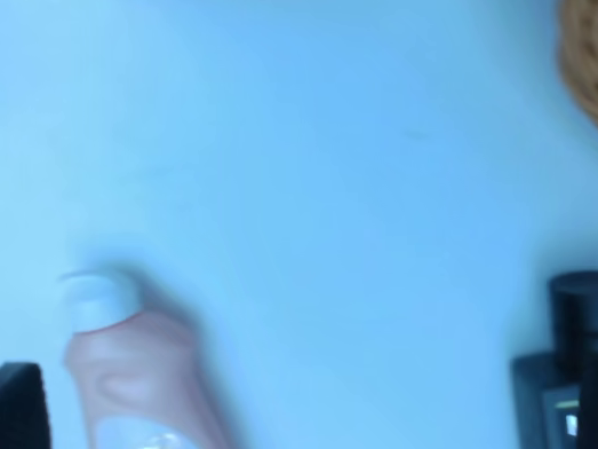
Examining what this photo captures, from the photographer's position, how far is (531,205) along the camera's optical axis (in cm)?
28.6

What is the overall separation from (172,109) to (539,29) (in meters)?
0.150

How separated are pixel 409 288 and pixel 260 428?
9.0cm

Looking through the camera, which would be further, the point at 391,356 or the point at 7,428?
the point at 391,356

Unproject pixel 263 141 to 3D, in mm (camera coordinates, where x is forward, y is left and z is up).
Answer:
(282, 15, 34)

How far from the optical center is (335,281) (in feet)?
0.954

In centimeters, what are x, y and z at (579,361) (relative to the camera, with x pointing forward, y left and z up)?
(27.7, -11.1, -5.4)

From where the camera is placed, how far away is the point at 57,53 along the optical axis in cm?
27.1

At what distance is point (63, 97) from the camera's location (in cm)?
27.4

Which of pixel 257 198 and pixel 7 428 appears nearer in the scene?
pixel 7 428

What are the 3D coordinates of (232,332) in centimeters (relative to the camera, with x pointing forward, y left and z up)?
(29.4, 2.8, -4.6)

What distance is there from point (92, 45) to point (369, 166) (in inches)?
4.78

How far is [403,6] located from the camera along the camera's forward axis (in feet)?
0.912

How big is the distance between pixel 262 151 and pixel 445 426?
141 mm

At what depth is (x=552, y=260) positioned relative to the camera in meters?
0.291

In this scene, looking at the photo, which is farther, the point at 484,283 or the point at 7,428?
the point at 484,283

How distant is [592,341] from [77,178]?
214 millimetres

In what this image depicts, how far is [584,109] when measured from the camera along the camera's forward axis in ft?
0.880

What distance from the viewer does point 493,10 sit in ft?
0.911

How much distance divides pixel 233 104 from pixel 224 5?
3.9cm

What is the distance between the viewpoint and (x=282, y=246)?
29.0 cm
